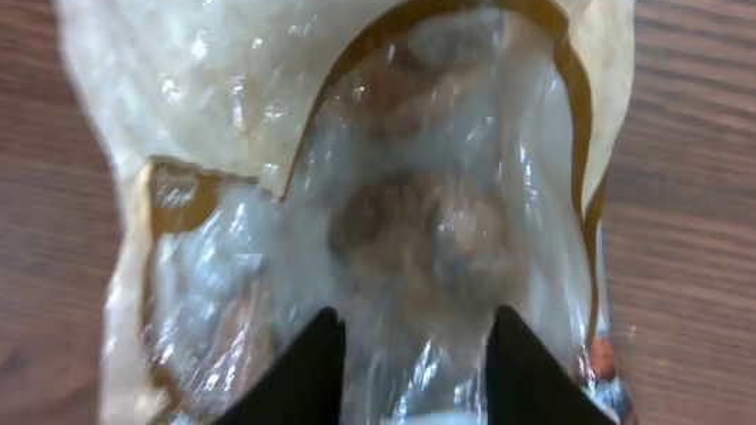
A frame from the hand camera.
Please find the distance between the Pantree snack bag located at column 353, row 70 and the gripper's fingertips. Tell me briefly.
Around 0.066 meters, I'd say.
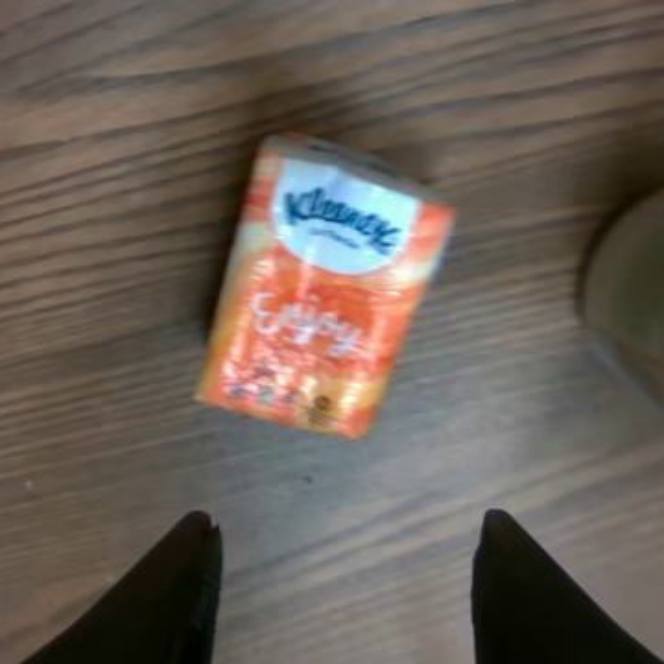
Please find the distance between the orange Kleenex pack located at column 343, row 227 and the gripper's fingertips. Tell me briefly.
Around 0.080 meters, I'd say.
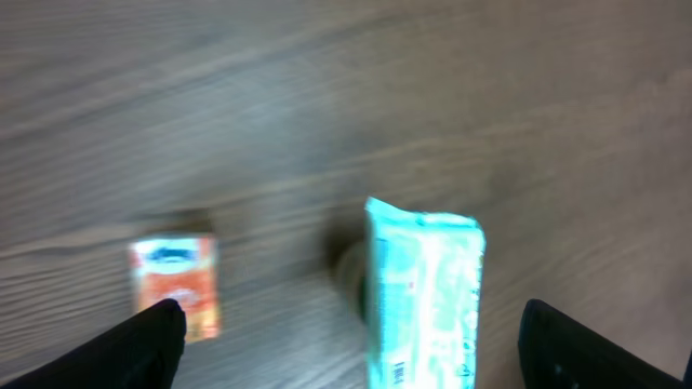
Please find the distance between the red packet located at column 174, row 258 and the gripper's fingertips. Tell me briefly.
Around 0.188 meters, I'd say.
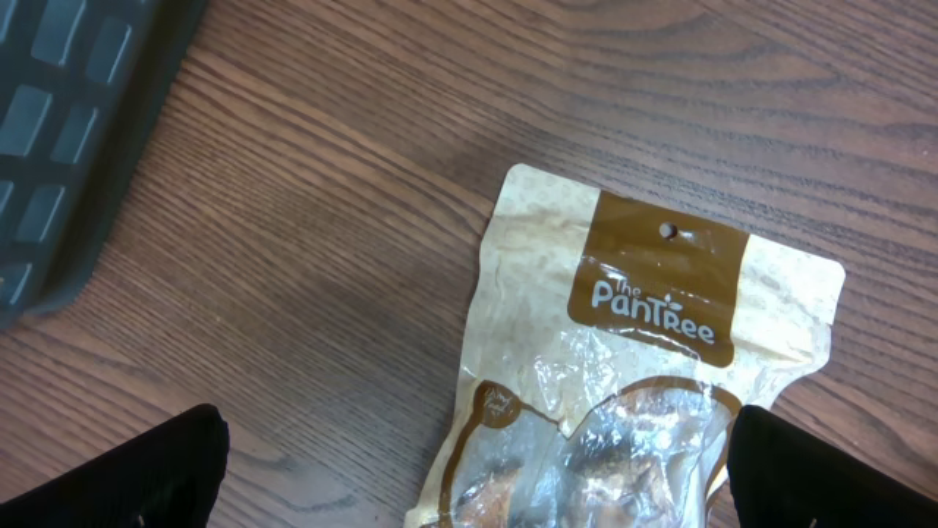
Please find the distance between the Pantree snack bag located at column 650, row 321 and the gripper's fingertips. Tell me briefly.
Around 0.126 meters, I'd say.
